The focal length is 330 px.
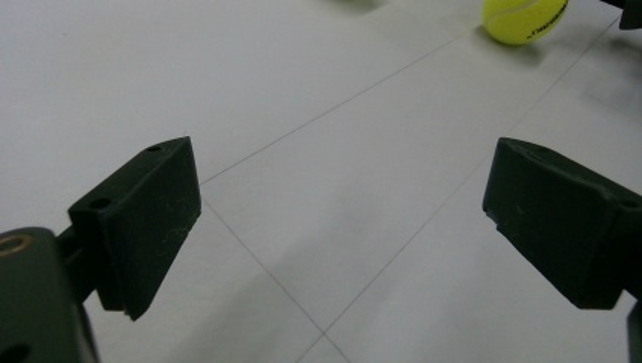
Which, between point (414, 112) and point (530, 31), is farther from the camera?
point (530, 31)

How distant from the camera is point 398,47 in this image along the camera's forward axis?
11.04 inches

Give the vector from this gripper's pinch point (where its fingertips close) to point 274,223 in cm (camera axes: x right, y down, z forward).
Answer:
(-2.7, 2.5, 5.2)

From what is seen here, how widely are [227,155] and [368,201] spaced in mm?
81

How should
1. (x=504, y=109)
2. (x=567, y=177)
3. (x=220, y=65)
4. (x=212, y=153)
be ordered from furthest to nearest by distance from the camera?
(x=504, y=109) > (x=220, y=65) > (x=212, y=153) > (x=567, y=177)

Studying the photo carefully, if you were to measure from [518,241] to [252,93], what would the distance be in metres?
0.178

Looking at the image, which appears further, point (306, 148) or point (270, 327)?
point (306, 148)

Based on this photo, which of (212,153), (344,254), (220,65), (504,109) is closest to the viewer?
(344,254)

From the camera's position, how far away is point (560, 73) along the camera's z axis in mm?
301

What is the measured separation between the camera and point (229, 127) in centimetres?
19.2

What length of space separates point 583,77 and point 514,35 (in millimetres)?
80

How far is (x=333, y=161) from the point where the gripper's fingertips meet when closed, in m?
0.083

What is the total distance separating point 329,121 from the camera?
0.688 feet

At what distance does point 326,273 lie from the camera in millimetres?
149

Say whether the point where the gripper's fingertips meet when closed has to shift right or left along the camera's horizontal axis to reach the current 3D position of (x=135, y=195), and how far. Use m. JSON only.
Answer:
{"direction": "left", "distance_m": 0.043}

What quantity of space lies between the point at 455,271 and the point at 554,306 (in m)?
0.050

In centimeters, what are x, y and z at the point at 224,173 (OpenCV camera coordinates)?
(-5.0, -0.5, 17.3)

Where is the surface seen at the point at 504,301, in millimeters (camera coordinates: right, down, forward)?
(87, 57, 154)

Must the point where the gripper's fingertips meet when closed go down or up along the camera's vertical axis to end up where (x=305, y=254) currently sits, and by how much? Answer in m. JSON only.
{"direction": "down", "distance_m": 0.039}

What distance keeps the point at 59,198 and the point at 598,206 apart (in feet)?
0.637

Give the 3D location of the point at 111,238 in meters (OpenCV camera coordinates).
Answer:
(-0.040, 0.011, 0.062)

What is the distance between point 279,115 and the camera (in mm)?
206

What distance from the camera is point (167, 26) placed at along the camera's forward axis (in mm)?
246

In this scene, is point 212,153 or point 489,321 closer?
point 489,321

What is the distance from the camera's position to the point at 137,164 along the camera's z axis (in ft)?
0.259

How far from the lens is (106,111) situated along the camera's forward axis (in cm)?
18.6

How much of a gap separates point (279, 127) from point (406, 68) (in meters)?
0.126
